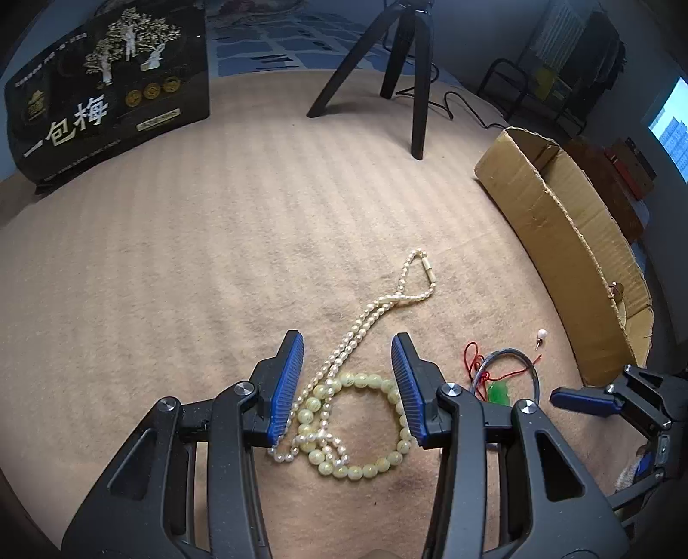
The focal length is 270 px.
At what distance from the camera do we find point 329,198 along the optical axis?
7.25 inches

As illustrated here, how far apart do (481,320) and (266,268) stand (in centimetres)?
14.3

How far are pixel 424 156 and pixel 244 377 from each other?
9.65 inches

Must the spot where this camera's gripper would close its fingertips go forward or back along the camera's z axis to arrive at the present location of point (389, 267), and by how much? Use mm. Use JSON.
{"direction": "forward", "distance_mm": 36}

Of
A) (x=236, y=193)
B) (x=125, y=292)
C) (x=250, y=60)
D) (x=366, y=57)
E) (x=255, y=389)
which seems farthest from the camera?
(x=366, y=57)

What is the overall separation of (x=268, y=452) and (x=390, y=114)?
335 mm

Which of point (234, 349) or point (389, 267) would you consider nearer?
point (234, 349)

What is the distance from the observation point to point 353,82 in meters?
0.30

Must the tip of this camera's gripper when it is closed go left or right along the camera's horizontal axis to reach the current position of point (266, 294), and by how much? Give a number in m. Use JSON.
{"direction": "left", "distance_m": 0.043}

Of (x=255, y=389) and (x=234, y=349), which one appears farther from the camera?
(x=234, y=349)

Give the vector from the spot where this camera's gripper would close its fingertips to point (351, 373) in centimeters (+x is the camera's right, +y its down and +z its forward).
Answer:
(0.4, 1.9, 0.0)

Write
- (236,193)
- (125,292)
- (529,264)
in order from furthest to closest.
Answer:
(529,264) > (236,193) > (125,292)

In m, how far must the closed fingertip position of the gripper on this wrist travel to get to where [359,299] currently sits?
0.03

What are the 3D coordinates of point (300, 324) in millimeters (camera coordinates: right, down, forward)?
(-23, 28, 138)

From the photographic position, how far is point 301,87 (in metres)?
0.27

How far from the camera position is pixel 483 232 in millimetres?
202

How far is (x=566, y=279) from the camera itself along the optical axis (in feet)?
0.53

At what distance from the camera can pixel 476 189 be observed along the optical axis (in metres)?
0.23

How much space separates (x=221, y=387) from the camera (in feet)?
0.37

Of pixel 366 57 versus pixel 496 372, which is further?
pixel 366 57

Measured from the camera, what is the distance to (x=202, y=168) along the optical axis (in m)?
0.18

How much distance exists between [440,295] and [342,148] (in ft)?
0.49

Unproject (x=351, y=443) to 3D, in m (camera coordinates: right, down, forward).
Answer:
(0.003, 0.087, 0.113)

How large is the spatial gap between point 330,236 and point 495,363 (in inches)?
5.43

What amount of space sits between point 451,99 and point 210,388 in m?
0.48

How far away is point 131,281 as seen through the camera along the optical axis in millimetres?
125

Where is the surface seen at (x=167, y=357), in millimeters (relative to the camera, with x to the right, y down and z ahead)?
(-94, 46, 112)
